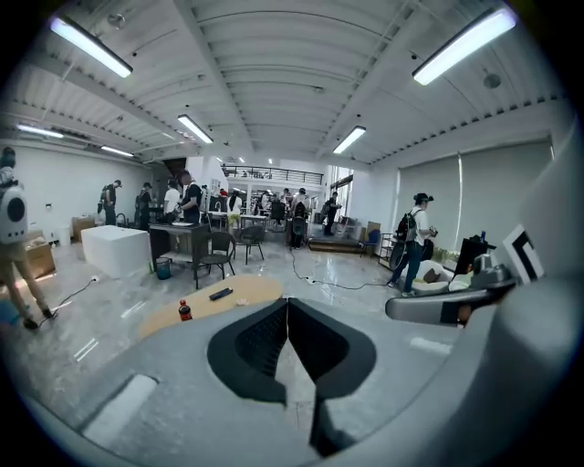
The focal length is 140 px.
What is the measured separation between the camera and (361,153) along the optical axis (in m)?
3.367

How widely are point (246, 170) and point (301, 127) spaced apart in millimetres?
3458

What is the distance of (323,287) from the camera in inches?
76.16

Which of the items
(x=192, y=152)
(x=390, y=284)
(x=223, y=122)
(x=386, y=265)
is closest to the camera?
(x=390, y=284)

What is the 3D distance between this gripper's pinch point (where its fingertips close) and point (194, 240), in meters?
1.945

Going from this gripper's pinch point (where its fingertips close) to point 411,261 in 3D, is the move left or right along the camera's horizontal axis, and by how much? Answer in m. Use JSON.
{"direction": "right", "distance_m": 1.865}

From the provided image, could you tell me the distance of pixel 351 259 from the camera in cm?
330.1

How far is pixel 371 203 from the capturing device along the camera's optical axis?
392.2 centimetres

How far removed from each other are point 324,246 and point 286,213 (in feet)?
5.640

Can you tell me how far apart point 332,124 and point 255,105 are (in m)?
1.495

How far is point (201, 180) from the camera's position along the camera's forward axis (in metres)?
3.819

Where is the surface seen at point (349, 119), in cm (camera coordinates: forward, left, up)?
(200.6, -112.8, 207.2)

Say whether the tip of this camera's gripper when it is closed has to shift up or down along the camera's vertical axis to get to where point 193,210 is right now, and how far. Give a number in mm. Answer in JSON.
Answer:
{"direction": "up", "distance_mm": 398}

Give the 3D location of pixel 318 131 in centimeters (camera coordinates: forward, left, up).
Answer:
(264.3, -67.1, 221.2)

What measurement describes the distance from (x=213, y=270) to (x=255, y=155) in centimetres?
340.3

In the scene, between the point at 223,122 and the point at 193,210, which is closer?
the point at 193,210

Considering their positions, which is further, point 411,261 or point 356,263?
point 356,263

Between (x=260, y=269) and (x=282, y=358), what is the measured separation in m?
1.609

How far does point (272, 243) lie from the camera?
164.48 inches

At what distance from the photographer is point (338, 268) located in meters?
2.704

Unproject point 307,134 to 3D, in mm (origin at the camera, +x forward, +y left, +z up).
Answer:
(2817, -450, 2256)

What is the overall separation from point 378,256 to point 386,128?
320.8 cm

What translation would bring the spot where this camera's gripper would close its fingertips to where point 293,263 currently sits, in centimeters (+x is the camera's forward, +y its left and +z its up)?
(267.5, -8.8, -60.1)

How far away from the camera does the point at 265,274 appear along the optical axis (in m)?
2.203

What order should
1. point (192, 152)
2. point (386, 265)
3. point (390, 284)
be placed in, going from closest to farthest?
point (390, 284), point (386, 265), point (192, 152)

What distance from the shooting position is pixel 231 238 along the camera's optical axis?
1.836 metres

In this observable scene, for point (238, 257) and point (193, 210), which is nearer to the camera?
point (193, 210)
